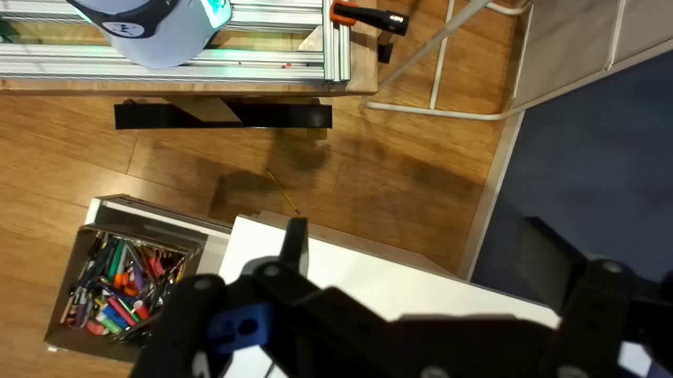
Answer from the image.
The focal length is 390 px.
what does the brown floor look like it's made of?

it looks like wood or wood-effect planks.

Under 9 ft from the camera, pixel (459, 79)? True or false?

True

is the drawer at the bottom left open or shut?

it's pulled open.

Give me the depth of pixel (349, 98).

4.3 ft

Depth estimate for the thin yellow stick at (283, 190), please.

4.2 ft

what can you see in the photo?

a drawer of pens and markers, a white tabletop, metal rails, a white-framed piece of furniture, a thin yellow stick

What's the camera depth reading for pixel (442, 279)?

2.0 ft

